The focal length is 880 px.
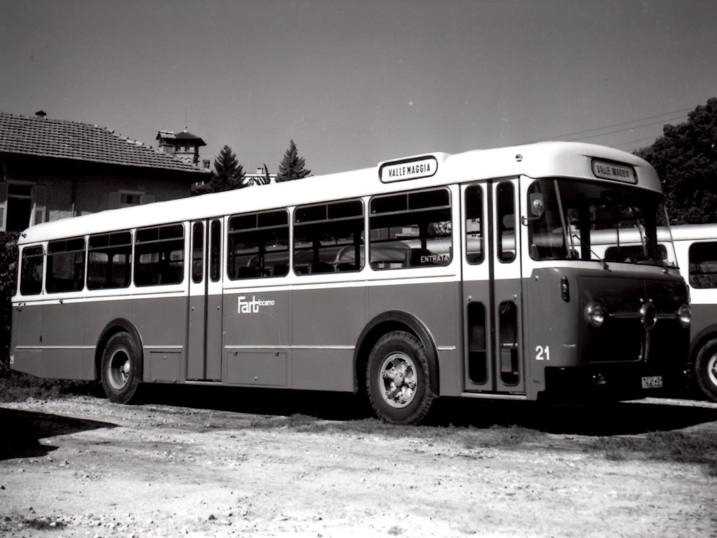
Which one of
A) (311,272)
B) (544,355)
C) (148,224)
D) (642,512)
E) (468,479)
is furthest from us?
(148,224)

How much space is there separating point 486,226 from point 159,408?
21.3 ft

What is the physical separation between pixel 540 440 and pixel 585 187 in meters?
2.72

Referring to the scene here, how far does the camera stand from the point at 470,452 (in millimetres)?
8084

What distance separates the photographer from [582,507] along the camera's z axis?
566 centimetres

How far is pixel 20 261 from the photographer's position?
1687 centimetres

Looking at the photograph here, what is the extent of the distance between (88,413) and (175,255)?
2.67m

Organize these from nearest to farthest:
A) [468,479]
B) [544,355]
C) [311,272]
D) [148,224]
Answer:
[468,479] < [544,355] < [311,272] < [148,224]

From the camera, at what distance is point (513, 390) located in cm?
907

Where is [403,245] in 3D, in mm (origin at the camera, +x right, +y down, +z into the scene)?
(525, -272, 10370)

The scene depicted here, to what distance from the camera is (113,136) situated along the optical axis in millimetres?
34508

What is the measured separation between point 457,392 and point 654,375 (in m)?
2.09

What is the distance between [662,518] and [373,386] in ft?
17.5

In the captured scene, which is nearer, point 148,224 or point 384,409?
point 384,409

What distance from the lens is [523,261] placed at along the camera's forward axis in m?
9.12

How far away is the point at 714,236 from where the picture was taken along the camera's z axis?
14.0 meters

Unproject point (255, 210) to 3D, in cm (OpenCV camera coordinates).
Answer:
(-142, -81, 1224)

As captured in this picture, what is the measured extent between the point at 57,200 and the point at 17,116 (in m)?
4.49

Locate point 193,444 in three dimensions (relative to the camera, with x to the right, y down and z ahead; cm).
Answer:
(-167, 177, 895)

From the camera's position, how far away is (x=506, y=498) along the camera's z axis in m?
5.94

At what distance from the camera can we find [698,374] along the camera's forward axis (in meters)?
13.5

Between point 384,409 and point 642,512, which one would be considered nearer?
point 642,512

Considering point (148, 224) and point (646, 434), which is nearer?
point (646, 434)
